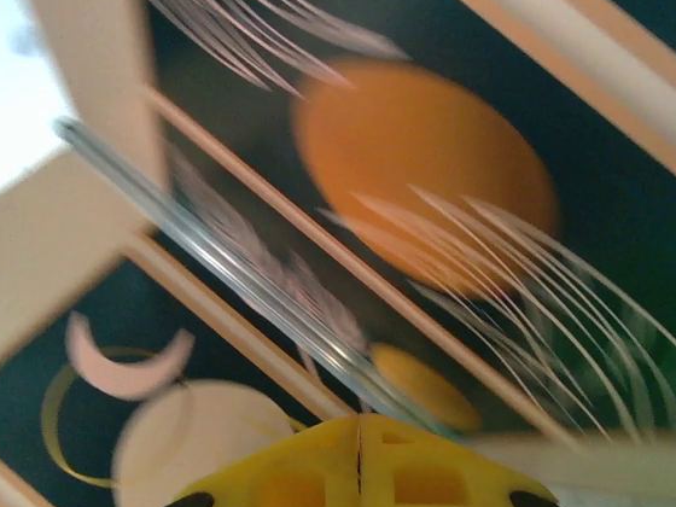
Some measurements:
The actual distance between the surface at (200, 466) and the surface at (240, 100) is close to 516 mm.
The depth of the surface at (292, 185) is 503 mm.
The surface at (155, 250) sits 775 mm from the camera.
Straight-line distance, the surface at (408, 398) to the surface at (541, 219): 499 mm.
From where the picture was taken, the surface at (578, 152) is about 267 mm away.
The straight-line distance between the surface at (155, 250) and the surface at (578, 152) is 668 mm.
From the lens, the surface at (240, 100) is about 450 mm away.
